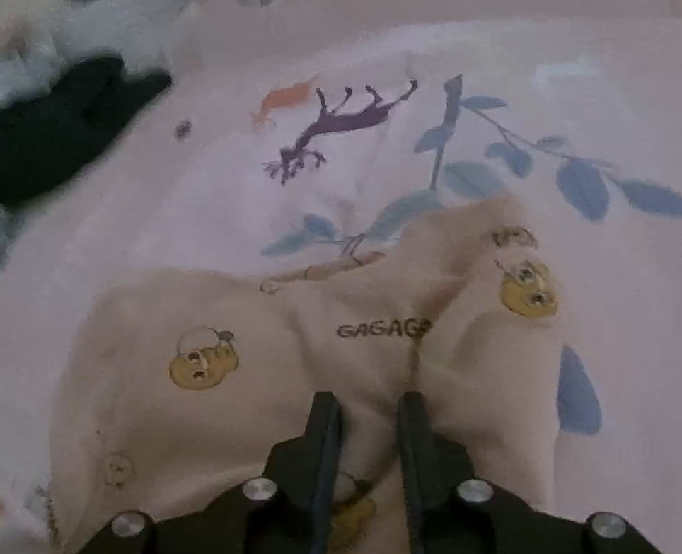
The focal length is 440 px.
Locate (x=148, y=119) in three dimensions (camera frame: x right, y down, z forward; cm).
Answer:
(-22.6, -18.5, 45.1)

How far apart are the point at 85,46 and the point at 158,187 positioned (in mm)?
586

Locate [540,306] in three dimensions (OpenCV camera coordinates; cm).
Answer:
(5.5, 0.8, 11.3)

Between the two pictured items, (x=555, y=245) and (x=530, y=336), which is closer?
(x=530, y=336)

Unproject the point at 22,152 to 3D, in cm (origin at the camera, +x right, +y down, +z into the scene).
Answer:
(-38.6, -15.5, 40.8)

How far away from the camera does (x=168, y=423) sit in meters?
0.121

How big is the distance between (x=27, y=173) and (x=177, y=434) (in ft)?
1.551

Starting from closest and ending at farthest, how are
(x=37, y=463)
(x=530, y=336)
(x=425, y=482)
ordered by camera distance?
(x=425, y=482) → (x=530, y=336) → (x=37, y=463)

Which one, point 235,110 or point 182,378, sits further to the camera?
point 235,110

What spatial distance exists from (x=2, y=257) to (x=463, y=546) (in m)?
0.506

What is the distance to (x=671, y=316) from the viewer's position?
0.323ft

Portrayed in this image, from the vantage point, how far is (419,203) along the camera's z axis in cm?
16.9

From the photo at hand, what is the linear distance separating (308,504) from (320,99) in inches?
10.46

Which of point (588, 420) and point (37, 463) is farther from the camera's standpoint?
point (37, 463)

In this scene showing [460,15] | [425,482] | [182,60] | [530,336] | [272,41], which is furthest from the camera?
[182,60]

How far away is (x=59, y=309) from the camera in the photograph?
23.5 cm

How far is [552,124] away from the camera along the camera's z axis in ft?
0.575

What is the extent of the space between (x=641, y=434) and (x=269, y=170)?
0.708ft

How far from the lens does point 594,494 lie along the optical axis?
7.9 centimetres

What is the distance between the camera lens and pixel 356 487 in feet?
0.330

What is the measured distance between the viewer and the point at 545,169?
156mm

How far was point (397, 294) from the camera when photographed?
0.446ft

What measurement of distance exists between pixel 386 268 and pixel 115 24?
30.98 inches
